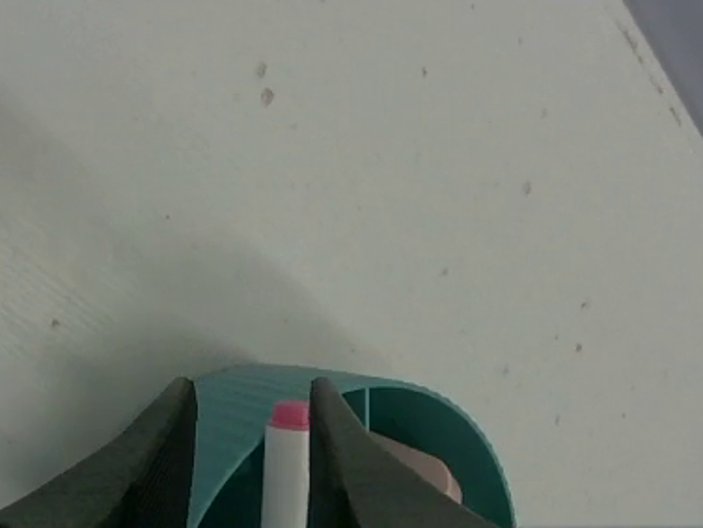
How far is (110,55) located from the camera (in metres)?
0.272

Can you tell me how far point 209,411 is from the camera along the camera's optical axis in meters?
0.230

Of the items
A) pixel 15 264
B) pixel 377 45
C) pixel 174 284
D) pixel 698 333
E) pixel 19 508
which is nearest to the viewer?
pixel 19 508

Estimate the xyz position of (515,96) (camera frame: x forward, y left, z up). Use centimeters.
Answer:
(42.5, -9.1, 9.4)

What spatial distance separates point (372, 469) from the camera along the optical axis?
0.314 feet

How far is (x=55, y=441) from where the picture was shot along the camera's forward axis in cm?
25.3

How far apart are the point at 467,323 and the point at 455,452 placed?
0.139 metres

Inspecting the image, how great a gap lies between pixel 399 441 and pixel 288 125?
145 millimetres

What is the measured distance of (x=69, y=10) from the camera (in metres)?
0.263

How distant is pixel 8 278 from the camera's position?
245 mm

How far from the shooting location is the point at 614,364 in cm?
48.8

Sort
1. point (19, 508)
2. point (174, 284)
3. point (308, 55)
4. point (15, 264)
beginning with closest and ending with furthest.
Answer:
point (19, 508) < point (15, 264) < point (174, 284) < point (308, 55)

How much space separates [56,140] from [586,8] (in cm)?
34.6

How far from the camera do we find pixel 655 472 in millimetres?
520

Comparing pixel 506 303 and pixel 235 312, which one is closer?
pixel 235 312

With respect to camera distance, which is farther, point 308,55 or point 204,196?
point 308,55

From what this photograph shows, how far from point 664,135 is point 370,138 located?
0.272 metres

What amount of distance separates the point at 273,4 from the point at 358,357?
164 mm

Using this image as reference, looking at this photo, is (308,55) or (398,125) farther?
(398,125)

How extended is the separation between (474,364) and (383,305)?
0.074 m

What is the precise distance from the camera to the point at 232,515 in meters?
0.231

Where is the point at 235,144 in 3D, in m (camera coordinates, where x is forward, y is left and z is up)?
(0.307, 0.049, 0.050)

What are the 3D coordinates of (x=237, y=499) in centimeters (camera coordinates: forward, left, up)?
(22.9, 3.7, -7.6)
